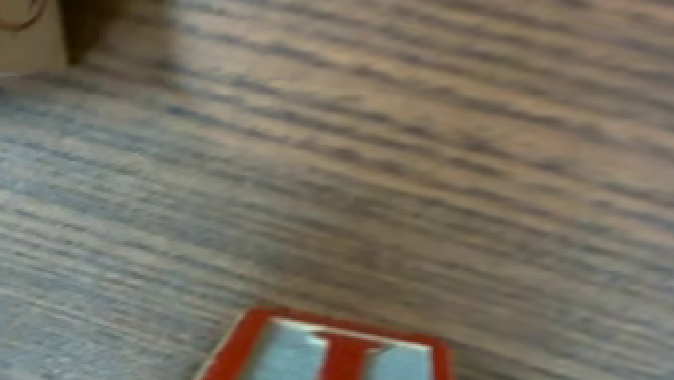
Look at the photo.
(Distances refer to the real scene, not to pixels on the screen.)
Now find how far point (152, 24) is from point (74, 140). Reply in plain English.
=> ~0.8 inches
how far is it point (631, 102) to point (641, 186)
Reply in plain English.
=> 0.4 inches or so.
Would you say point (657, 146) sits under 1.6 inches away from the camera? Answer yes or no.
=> no
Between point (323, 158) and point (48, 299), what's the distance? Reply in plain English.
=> I get 2.0 inches.
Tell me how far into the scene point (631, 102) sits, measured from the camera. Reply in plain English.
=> About 3.2 inches from the camera.
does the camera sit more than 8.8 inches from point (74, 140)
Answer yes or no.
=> no
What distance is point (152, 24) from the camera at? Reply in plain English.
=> It's about 3.5 inches away.
